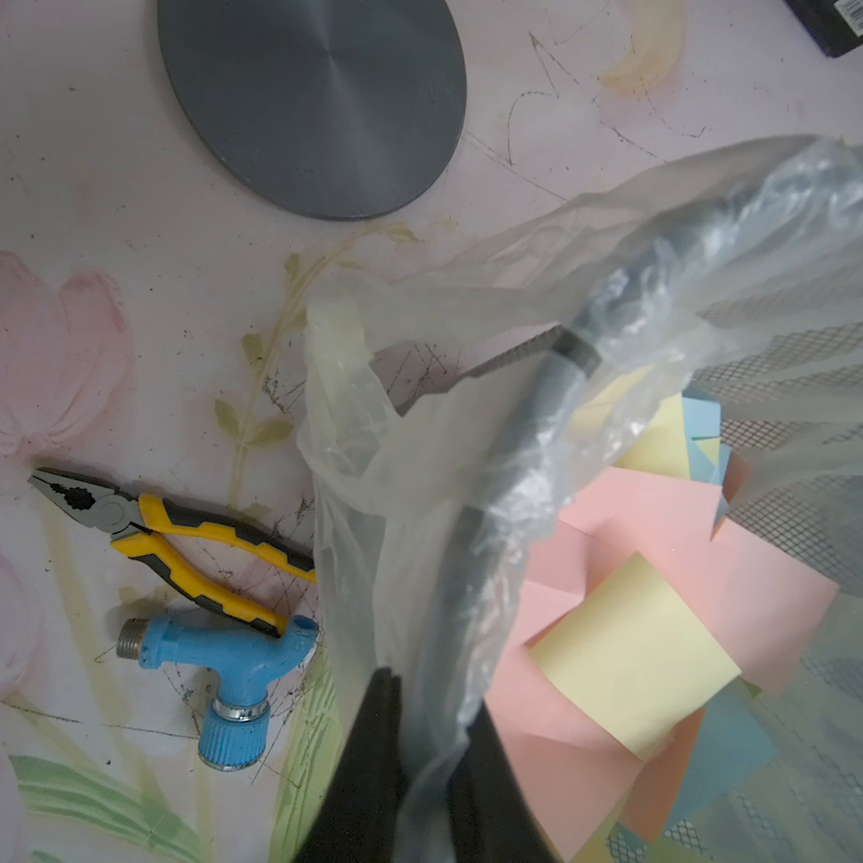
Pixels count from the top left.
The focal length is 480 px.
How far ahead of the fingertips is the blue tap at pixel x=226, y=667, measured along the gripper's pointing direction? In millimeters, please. Roughly 131 mm.
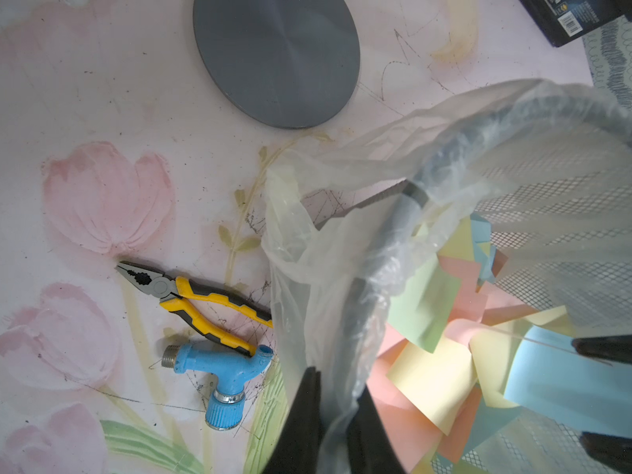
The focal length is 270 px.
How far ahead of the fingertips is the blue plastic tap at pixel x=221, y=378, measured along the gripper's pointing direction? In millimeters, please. Roughly 127 mm.
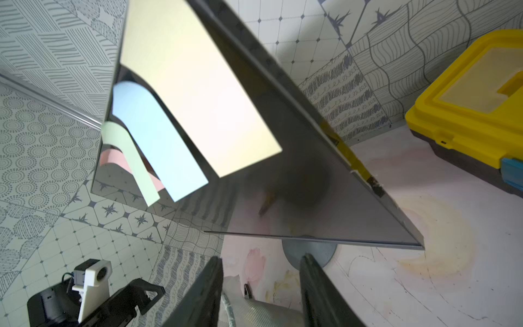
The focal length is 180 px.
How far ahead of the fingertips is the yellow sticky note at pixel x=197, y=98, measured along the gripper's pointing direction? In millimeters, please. Roughly 28 mm.
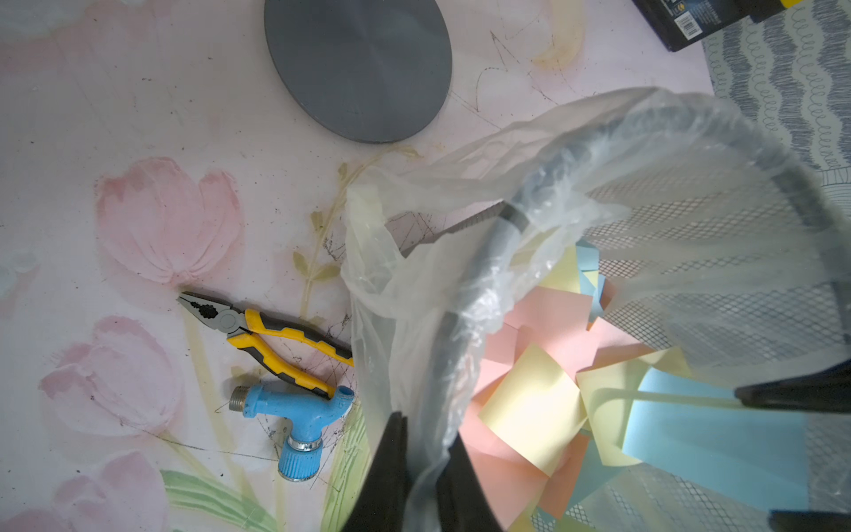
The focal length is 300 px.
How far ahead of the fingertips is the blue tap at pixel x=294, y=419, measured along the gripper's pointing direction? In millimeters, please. Roughly 129 mm.
